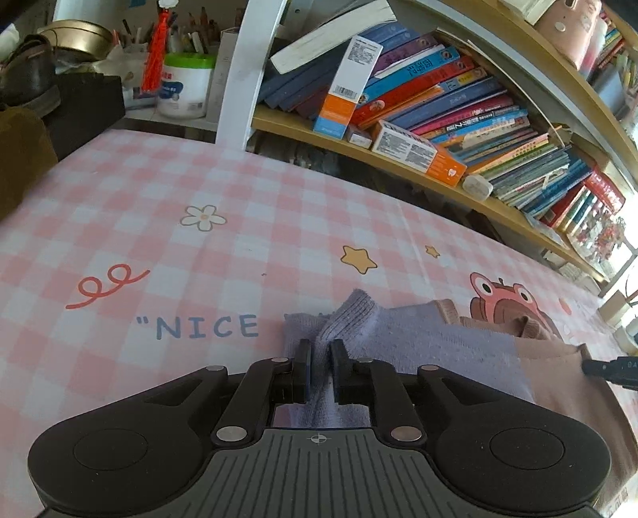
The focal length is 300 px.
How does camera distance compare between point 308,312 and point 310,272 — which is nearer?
point 308,312

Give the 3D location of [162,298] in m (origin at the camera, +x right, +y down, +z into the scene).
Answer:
(-0.101, 0.014, 0.172)

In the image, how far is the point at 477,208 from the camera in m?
0.421

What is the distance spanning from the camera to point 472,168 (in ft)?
1.438

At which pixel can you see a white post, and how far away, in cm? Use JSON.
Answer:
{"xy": [243, 72], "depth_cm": 27.9}

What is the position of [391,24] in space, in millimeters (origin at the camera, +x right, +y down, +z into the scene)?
(100, -354, 299)

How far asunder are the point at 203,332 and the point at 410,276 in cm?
19.3

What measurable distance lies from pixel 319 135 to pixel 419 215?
0.561ft

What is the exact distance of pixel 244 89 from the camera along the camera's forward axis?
0.964 feet

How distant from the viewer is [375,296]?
0.239m

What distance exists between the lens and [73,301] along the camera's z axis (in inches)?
5.63

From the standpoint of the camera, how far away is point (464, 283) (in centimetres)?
30.2

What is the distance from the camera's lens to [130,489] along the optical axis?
0.037 m

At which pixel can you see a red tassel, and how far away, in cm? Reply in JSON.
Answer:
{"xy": [156, 52], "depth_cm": 25.9}

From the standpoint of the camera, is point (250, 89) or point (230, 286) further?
point (250, 89)

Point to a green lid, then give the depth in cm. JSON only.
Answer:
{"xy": [189, 61], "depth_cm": 31.3}

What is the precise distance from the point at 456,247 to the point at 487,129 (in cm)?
23.1

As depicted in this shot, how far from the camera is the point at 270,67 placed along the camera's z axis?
1.113 feet

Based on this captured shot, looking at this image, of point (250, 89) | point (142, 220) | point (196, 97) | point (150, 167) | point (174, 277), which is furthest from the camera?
point (196, 97)

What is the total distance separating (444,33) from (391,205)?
0.888 ft
